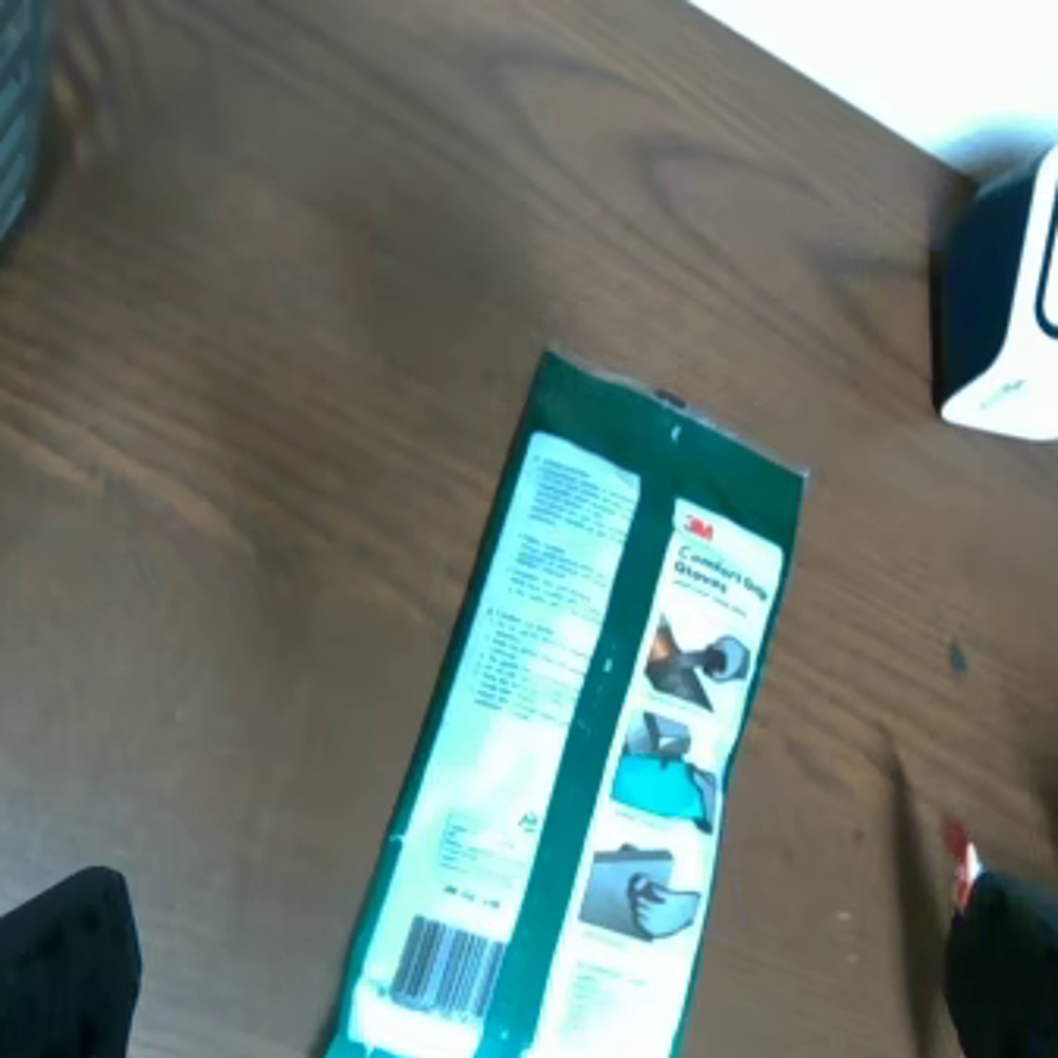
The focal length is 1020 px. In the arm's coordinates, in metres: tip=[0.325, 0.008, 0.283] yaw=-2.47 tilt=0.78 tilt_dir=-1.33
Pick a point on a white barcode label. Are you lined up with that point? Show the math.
White barcode label: pixel (447, 974)
Where the gripper would land, going straight down: (211, 840)
Error right in the picture ≈ 0.084 m
Error up in the picture ≈ -0.046 m
Picture right, in the arm's axes = (cos(yaw), sin(yaw)) = (cos(-2.47), sin(-2.47)) = (-0.783, -0.622)
Picture up, in the arm's axes = (-sin(yaw), cos(yaw)) = (0.622, -0.783)
Move = error right × picture right + error up × picture up = 0.084 × (-0.783, -0.622) + (-0.046) × (0.622, -0.783) = (-0.094, -0.016) m
Goal = tip + move = (0.325, 0.008) + (-0.094, -0.016) = (0.231, -0.008) m
Distance to move = √((-0.094)² + (-0.016)²) = 0.095 m
Lined up (within 0.02 m)? 0.095 ≥ 0.02, so no
